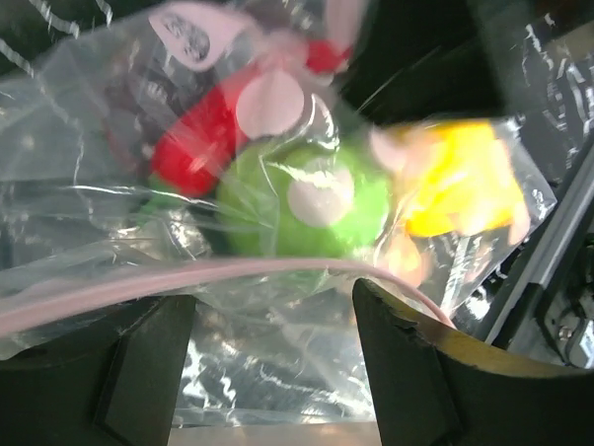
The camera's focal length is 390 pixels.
### Where does the round green fruit located at (305,201) sit laterally compared with the fingertips in mm? Number only. Use signs: + is right.
+13

### Is the round green fruit located at (305,201) beyond where the jaws end up after a 90 millimeters advance along their pointing direction? (Y/N)
N

